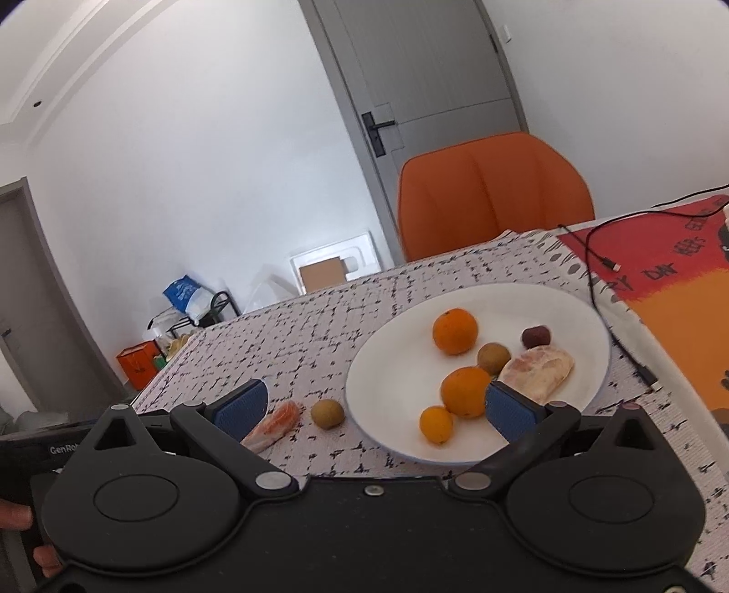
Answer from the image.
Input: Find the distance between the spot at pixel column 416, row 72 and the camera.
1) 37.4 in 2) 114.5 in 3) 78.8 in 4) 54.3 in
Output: 4
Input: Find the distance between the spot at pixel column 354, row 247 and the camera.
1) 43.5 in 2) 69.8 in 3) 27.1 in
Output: 2
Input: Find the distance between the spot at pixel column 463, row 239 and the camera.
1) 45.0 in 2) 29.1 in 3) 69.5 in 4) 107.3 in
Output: 2
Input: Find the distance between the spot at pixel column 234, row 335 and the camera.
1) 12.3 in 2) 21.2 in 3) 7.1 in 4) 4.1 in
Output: 2
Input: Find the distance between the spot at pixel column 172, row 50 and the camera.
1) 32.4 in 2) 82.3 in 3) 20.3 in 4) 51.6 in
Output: 4
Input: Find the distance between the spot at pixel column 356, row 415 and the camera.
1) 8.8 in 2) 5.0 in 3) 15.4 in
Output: 1
